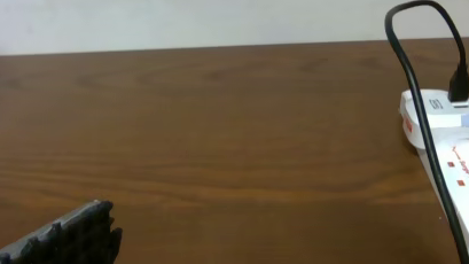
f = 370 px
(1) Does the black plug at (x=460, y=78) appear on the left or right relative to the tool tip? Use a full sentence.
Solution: To bring the tool in line with the black plug at (x=460, y=78), nudge it right.
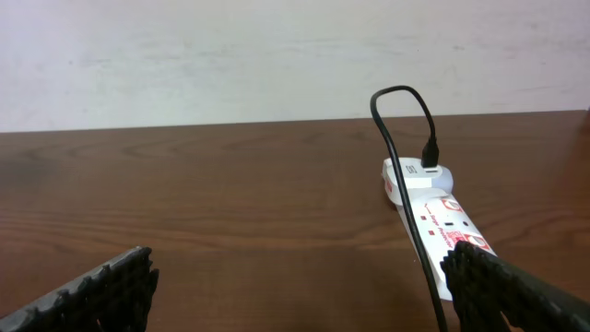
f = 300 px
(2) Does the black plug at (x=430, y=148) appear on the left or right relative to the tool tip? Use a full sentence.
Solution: To bring the tool in line with the black plug at (x=430, y=148), nudge it right.
